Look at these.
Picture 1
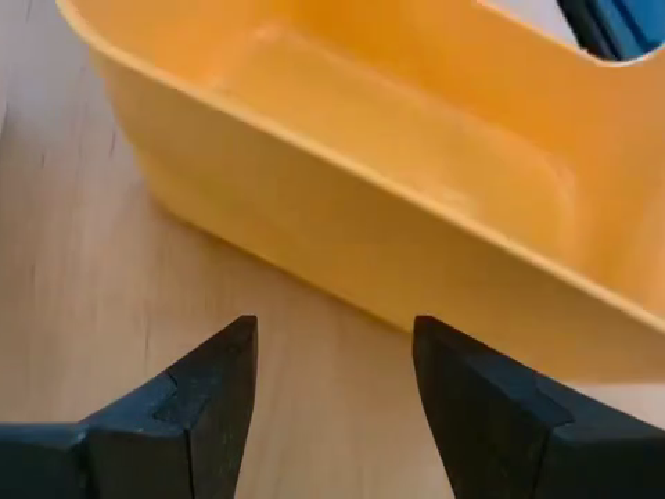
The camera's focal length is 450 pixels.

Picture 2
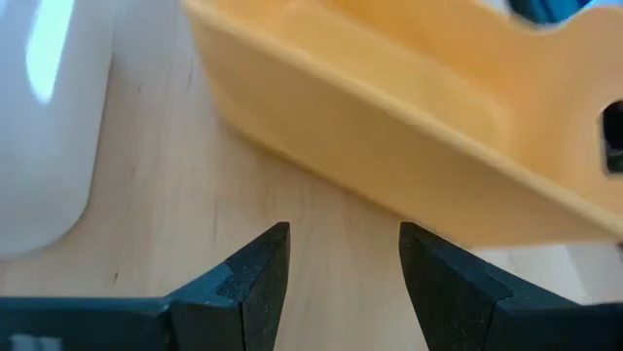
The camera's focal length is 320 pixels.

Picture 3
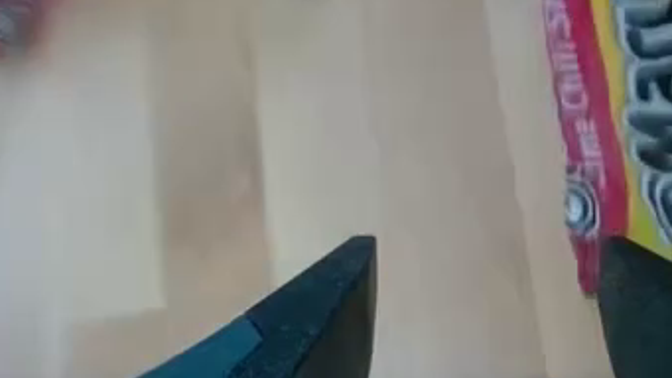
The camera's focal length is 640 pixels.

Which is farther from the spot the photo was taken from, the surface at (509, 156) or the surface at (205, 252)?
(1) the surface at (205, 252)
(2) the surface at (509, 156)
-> (1) the surface at (205, 252)
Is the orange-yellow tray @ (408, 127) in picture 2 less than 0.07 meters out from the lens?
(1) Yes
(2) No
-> (2) No
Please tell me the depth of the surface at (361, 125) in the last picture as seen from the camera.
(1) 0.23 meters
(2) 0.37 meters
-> (1) 0.23 meters
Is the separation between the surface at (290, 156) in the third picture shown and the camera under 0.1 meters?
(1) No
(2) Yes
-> (1) No
